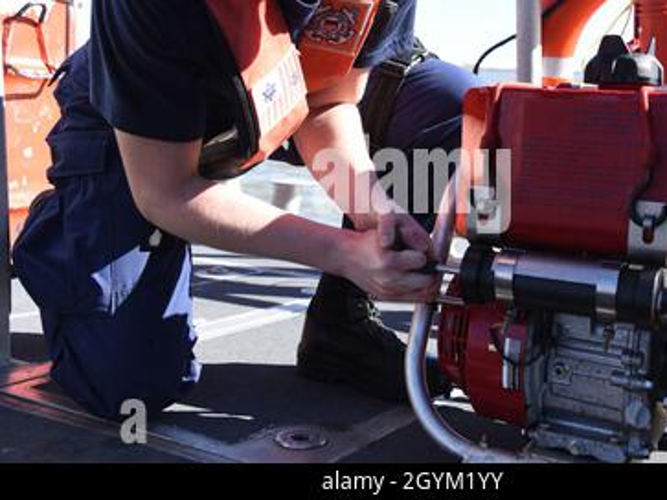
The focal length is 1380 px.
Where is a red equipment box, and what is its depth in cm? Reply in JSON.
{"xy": [609, 170], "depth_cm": 147.3}
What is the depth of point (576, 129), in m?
1.49
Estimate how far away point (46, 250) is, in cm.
187.3
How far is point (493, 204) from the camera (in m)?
1.54
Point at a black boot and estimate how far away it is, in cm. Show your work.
Location: (355, 344)
Opposite edges: (309, 306), (441, 394)
Apparent span = sqrt((441 - 309)^2 + (394 - 306)^2) = 159 px
Physical span ≈ 22.5 cm
Depth = focal length * physical span / apparent span = 1380 * 22.5 / 159 = 195.3 cm
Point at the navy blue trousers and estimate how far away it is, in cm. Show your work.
Location: (146, 276)
Opposite edges: (43, 320), (454, 67)
Apparent span = sqrt((454 - 43)^2 + (320 - 67)^2) = 483 px
Physical span ≈ 64.2 cm
Depth = focal length * physical span / apparent span = 1380 * 64.2 / 483 = 183.4 cm
